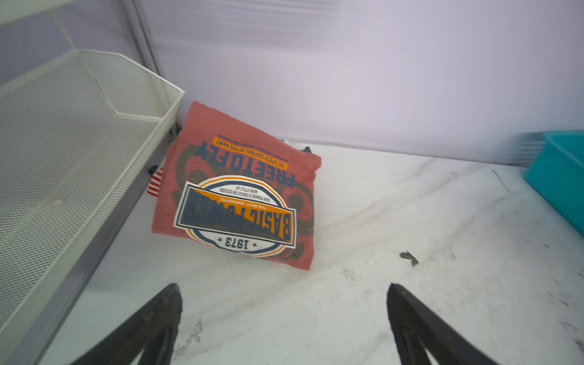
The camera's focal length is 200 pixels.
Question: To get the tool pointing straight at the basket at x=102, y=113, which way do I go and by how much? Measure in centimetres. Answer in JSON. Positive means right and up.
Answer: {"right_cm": -28.9, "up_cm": 3.2}

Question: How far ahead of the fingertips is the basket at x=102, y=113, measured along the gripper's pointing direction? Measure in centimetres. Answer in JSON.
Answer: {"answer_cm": 26.3}

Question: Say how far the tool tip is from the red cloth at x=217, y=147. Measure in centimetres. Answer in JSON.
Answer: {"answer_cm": 27.1}

